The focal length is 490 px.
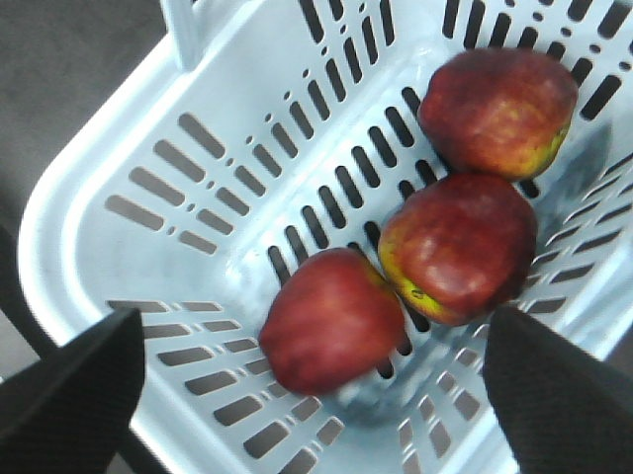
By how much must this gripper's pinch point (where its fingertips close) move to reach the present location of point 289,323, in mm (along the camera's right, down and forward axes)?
(-16, 24, 141)

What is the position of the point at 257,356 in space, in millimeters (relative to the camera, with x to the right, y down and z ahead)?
(-35, 77, 281)

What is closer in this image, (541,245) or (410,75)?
(541,245)

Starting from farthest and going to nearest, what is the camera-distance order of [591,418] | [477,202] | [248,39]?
[477,202] > [248,39] > [591,418]

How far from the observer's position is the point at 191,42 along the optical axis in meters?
0.197

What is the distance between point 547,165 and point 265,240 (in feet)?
0.584

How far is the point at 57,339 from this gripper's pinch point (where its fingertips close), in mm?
122

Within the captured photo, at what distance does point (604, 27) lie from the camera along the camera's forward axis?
23.9 centimetres

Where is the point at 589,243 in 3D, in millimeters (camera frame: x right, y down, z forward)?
(125, 10, 229)

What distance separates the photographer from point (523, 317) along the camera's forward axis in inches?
4.29

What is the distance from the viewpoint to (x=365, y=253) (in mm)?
322

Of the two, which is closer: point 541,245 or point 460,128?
point 460,128

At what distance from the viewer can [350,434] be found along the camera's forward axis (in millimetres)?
264

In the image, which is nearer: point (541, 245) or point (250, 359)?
point (250, 359)

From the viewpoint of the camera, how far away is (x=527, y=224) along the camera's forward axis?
0.255 m

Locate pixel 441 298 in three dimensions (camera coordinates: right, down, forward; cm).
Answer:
(6.1, 3.9, 24.8)

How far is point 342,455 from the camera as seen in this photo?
239mm

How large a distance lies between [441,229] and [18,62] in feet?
1.315

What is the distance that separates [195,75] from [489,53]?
0.541 ft

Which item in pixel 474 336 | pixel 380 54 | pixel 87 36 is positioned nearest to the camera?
pixel 474 336

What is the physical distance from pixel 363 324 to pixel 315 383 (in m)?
0.041

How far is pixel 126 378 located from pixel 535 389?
79 millimetres

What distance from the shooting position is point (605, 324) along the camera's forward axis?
172mm

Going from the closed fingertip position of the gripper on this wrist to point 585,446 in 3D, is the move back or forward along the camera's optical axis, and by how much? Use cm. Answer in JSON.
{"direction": "back", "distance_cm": 4.2}

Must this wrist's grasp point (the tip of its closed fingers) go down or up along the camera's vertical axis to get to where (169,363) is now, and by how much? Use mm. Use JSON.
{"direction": "down", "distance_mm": 32}

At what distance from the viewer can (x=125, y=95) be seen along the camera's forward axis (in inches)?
8.02

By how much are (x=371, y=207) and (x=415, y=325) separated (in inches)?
3.18
